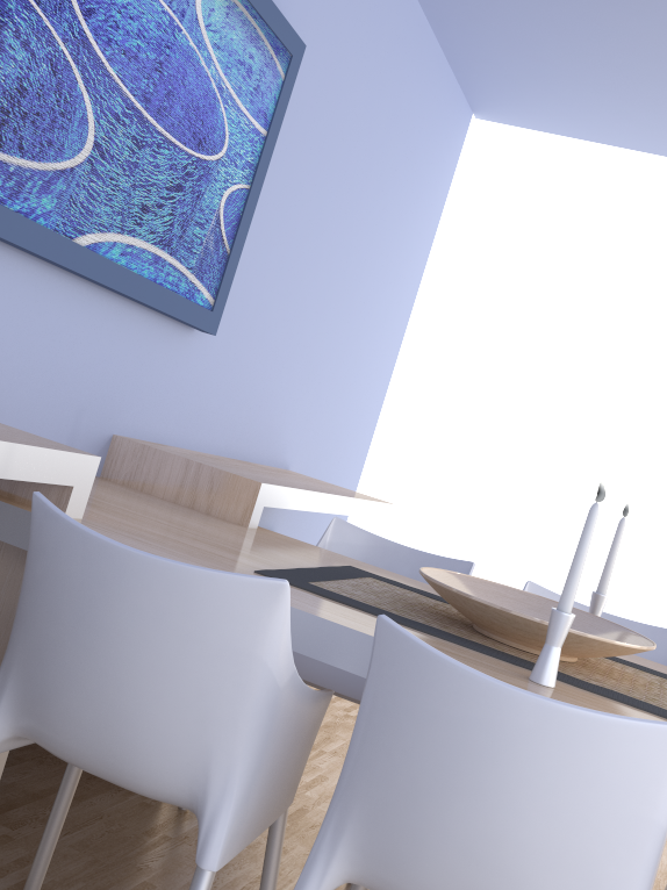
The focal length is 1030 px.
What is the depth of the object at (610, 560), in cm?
242.9
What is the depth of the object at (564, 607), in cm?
170.1
